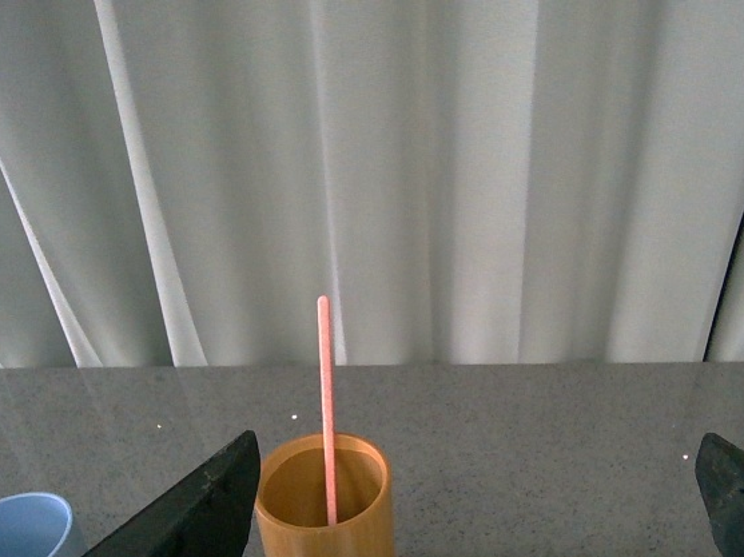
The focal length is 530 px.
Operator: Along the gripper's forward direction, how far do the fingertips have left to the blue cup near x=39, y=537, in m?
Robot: about 0.145 metres
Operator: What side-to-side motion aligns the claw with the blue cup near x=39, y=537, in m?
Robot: left: 0.252 metres
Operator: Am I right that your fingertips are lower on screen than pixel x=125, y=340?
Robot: yes
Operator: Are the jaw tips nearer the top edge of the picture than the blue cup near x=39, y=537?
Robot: yes
